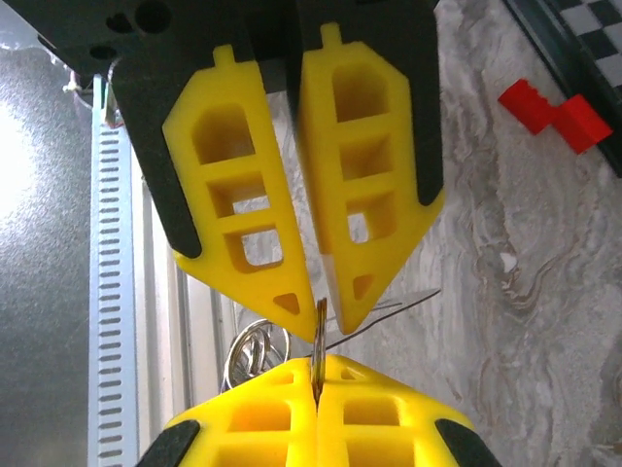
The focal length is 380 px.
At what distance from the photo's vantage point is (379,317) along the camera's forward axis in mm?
373

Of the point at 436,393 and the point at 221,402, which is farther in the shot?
the point at 436,393

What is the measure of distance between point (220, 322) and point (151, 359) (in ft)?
0.222

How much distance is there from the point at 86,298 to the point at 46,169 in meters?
0.143

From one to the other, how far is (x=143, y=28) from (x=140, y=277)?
1.083ft

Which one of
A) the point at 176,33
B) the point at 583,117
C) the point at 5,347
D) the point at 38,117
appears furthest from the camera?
the point at 583,117

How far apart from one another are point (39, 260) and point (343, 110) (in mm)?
385

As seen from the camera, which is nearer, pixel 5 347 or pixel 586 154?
pixel 5 347

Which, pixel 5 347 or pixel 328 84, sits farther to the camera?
pixel 5 347

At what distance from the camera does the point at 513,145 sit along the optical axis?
452mm

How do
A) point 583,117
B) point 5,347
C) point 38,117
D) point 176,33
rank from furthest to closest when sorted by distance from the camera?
point 583,117 → point 38,117 → point 5,347 → point 176,33

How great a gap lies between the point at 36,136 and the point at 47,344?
21.4 centimetres

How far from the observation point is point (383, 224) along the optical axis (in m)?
0.085

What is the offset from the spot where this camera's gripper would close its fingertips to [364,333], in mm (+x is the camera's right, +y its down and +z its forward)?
(50, 61, 274)

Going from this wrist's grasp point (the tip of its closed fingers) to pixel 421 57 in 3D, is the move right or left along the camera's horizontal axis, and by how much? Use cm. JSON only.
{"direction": "right", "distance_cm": 1.9}

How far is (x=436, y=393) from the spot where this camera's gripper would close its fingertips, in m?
0.311

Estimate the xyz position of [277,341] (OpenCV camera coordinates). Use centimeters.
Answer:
(-3.2, 10.0, 35.4)

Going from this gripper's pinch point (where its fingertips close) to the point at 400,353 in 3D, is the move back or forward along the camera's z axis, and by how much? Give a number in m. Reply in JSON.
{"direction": "forward", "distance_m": 0.271}

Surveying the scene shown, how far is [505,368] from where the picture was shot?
0.371 meters

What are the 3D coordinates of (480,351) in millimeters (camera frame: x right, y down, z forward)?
(167, 116, 373)

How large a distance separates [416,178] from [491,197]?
39.5 cm

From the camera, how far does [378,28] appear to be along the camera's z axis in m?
0.069

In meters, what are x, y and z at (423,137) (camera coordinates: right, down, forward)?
(0.022, -0.019, 0.076)

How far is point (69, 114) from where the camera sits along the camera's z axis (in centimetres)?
40.2

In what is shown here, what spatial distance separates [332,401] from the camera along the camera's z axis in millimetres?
70

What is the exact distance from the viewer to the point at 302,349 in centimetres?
35.6

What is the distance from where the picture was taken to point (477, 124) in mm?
456
